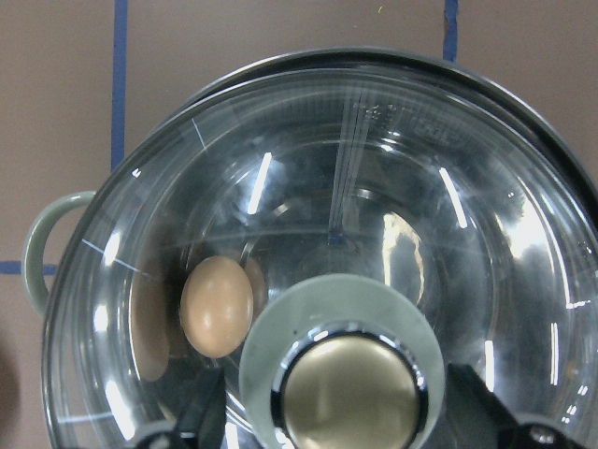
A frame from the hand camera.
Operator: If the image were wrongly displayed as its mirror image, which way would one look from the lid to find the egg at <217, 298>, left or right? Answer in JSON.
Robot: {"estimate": "right"}
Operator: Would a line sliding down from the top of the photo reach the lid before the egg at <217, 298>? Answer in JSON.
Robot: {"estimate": "yes"}
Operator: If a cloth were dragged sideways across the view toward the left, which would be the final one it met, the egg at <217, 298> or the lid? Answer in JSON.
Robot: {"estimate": "the egg"}
